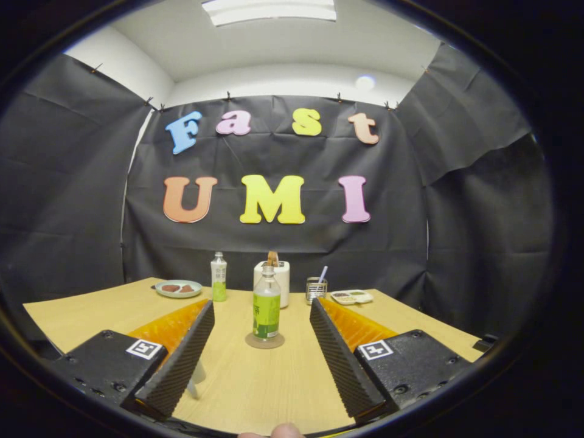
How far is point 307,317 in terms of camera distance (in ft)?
1.798

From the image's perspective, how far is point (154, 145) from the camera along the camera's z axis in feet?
3.236

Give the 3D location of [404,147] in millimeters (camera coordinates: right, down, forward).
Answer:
(697, -491, 963)

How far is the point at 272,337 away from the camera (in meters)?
0.371

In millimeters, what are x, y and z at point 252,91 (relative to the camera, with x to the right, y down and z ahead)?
(-244, -1078, 1117)

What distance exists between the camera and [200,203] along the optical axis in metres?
0.943

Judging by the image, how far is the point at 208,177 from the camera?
3.186ft

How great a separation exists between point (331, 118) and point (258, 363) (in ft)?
4.407

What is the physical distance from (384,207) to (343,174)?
29.7 centimetres

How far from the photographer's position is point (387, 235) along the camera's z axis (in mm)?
932

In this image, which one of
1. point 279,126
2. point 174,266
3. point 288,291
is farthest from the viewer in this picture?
point 279,126

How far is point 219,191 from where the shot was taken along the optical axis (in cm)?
96.1

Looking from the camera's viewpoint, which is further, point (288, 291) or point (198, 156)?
point (198, 156)

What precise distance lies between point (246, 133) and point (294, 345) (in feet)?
3.770

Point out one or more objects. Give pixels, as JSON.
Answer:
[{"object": "round clear coaster", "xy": [264, 342]}, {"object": "clear green-labelled bottle", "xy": [267, 307]}]

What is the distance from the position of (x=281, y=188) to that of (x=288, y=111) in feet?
1.965

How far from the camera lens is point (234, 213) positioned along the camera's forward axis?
945mm

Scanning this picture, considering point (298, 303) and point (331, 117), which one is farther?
point (331, 117)
